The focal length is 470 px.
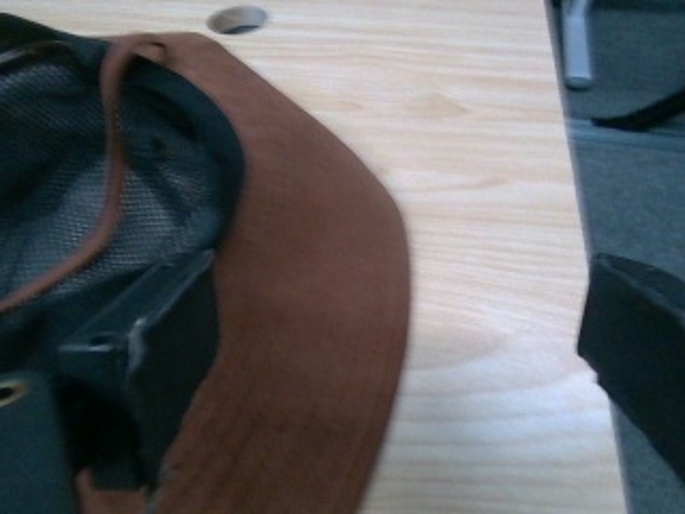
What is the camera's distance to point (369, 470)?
6.86 inches

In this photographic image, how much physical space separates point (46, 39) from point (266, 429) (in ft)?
0.653

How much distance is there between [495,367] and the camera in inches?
7.74

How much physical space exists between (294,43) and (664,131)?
1.171m

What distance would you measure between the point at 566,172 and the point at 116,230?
0.238 meters

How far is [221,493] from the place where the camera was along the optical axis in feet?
0.512

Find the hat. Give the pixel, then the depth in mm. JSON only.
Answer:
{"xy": [317, 266], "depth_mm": 199}

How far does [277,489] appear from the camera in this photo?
6.40 inches

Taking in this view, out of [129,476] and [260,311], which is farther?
[260,311]

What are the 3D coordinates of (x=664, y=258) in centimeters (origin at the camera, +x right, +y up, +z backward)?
(66.6, -0.2, -94.1)

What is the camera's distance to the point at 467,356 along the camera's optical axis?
0.200 meters

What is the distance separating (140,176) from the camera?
0.220 meters

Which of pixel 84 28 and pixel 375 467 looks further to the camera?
pixel 84 28

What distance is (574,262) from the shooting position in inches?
8.89

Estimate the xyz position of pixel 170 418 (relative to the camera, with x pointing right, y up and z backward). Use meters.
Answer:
(-0.028, -0.026, -0.075)

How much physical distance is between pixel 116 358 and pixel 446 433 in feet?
0.491

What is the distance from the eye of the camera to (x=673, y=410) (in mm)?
70

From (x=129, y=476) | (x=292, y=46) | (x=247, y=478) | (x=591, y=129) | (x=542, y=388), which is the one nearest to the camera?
(x=129, y=476)
